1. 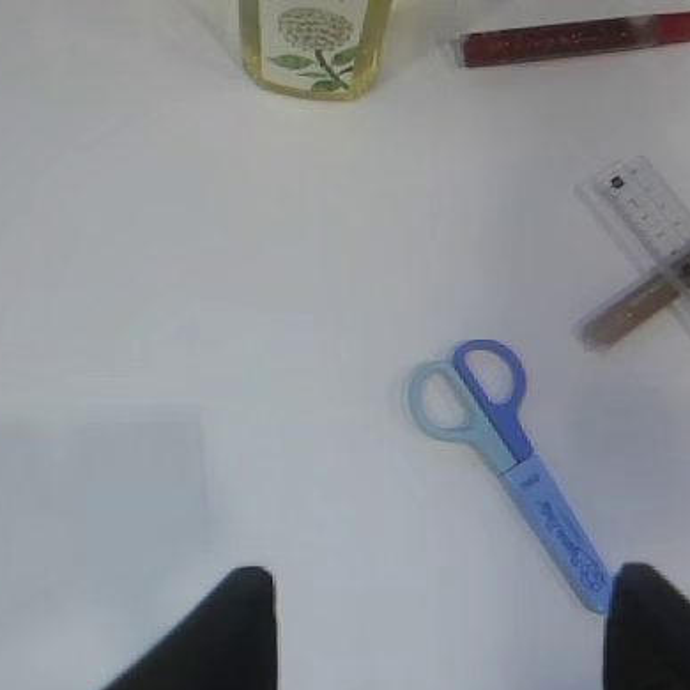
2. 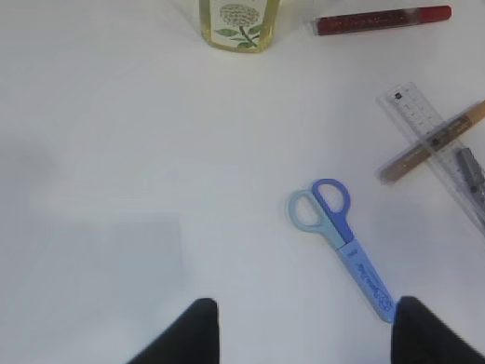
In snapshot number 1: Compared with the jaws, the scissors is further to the right in the image.
